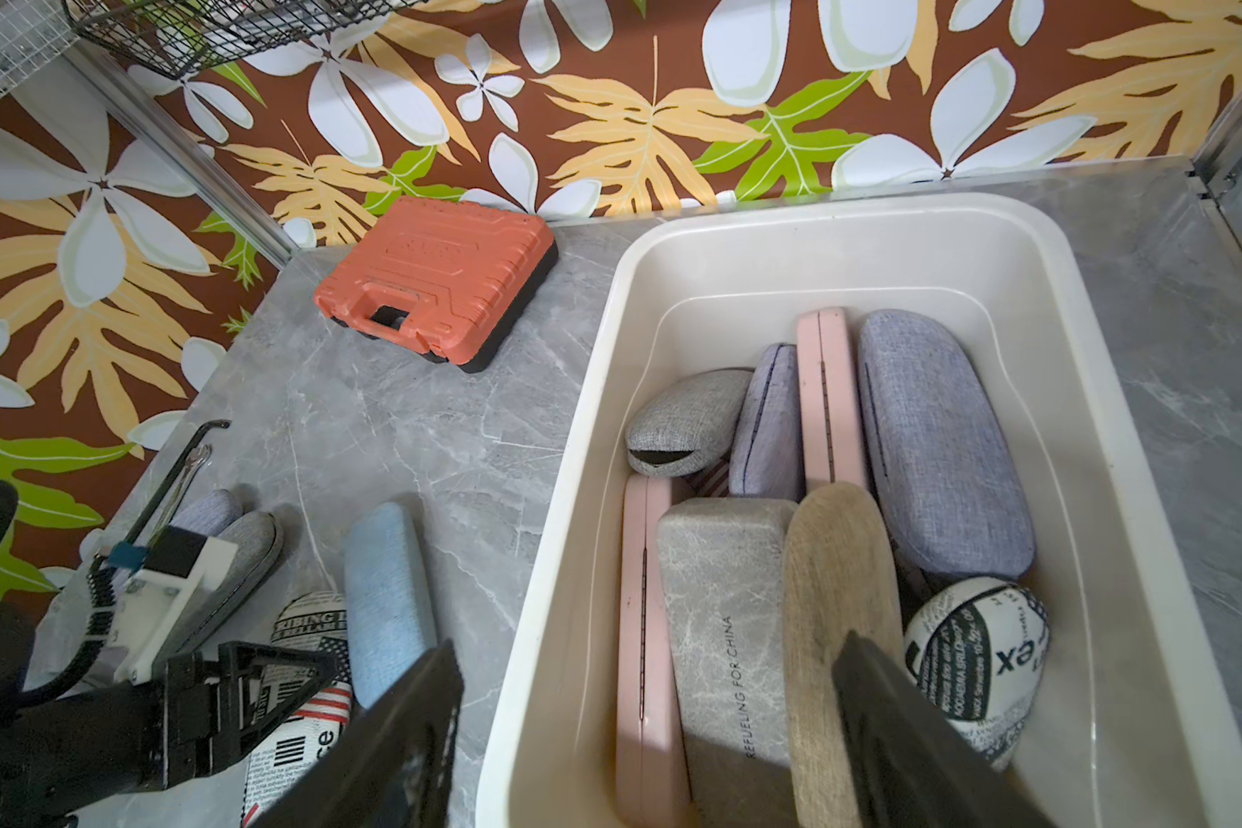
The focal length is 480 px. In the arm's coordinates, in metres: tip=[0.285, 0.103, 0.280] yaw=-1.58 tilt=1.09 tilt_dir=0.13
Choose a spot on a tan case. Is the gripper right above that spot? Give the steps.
Tan case: at (832, 568)
Where the gripper would land: (727, 724)
Error right in the picture ≈ 0.051 m
Error up in the picture ≈ 0.039 m
Picture right, in the arm's axes = (cos(yaw), sin(yaw)) = (cos(-1.58), sin(-1.58)) = (-0.009, -1.000)
Picture up, in the arm's axes = (-sin(yaw), cos(yaw)) = (1.000, -0.009)
Move = error right * picture right + error up * picture up = 0.051 * (-0.009, -1.000) + 0.039 * (1.000, -0.009) = (0.039, -0.051) m
New position = tip + move = (0.285, 0.103) + (0.039, -0.051) = (0.324, 0.052) m
Distance to move = sqrt(0.039^2 + (-0.051)^2) = 0.064 m
Lined up (within 0.02 m)? 0.064 >= 0.02, so no
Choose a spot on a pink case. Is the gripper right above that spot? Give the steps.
Pink case: at (641, 603)
Where the gripper would land: (727, 724)
Error right in the picture ≈ -0.037 m
Error up in the picture ≈ 0.050 m
Picture right, in the arm's axes = (cos(yaw), sin(yaw)) = (cos(-1.58), sin(-1.58)) = (-0.009, -1.000)
Picture up, in the arm's axes = (-sin(yaw), cos(yaw)) = (1.000, -0.009)
Move = error right * picture right + error up * picture up = -0.037 * (-0.009, -1.000) + 0.050 * (1.000, -0.009) = (0.050, 0.037) m
New position = tip + move = (0.285, 0.103) + (0.050, 0.037) = (0.335, 0.140) m
Distance to move = sqrt(0.050^2 + 0.037^2) = 0.062 m
Lined up (within 0.02 m)? 0.062 >= 0.02, so no
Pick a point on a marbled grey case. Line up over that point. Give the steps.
Marbled grey case: at (722, 603)
Where the gripper would land: (727, 724)
Error right in the picture ≈ 0.007 m
Error up in the picture ≈ 0.043 m
Picture right, in the arm's axes = (cos(yaw), sin(yaw)) = (cos(-1.58), sin(-1.58)) = (-0.009, -1.000)
Picture up, in the arm's axes = (-sin(yaw), cos(yaw)) = (1.000, -0.009)
Move = error right * picture right + error up * picture up = 0.007 * (-0.009, -1.000) + 0.043 * (1.000, -0.009) = (0.043, -0.007) m
New position = tip + move = (0.285, 0.103) + (0.043, -0.007) = (0.328, 0.096) m
Distance to move = sqrt(0.043^2 + (-0.007)^2) = 0.044 m
Lined up before the move (within 0.02 m)? 0.044 >= 0.02, so no
